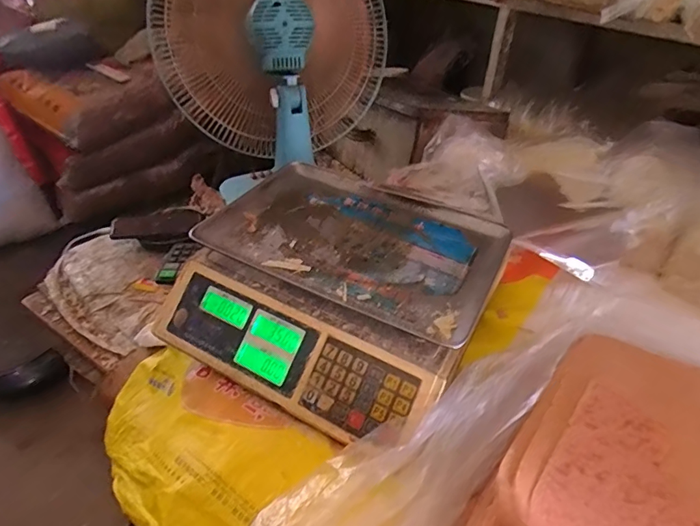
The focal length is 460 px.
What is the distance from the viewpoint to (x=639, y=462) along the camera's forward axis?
1.279 ft

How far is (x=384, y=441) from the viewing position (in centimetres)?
42.6

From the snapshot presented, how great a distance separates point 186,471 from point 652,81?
1.375 m

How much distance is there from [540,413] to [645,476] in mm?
91

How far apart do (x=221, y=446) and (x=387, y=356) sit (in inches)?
7.24

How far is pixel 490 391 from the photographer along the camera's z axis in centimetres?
44.9

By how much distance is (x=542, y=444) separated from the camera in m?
0.404

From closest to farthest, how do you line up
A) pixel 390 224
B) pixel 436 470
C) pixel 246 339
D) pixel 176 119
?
pixel 436 470, pixel 246 339, pixel 390 224, pixel 176 119

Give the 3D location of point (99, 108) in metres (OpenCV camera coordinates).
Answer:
(-0.822, -0.508, 1.503)

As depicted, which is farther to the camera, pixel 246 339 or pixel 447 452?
pixel 246 339

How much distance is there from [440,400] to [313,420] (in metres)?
0.129

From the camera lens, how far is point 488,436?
1.373ft

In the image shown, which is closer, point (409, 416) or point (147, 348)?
point (409, 416)

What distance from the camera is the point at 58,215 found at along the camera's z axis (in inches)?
63.52

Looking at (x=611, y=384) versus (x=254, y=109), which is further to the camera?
(x=254, y=109)

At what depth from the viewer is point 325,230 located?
0.575 meters

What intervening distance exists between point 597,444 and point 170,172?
170.2 cm

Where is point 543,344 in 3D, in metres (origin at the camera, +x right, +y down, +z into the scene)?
(0.206, 0.086, 0.486)

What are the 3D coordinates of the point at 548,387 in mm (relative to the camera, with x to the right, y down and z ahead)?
(197, 123, 454)

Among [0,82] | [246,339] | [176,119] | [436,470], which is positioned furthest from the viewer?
[176,119]

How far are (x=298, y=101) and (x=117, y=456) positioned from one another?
1.891 feet

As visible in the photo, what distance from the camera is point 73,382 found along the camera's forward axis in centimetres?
102.1

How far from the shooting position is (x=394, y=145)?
0.969 meters
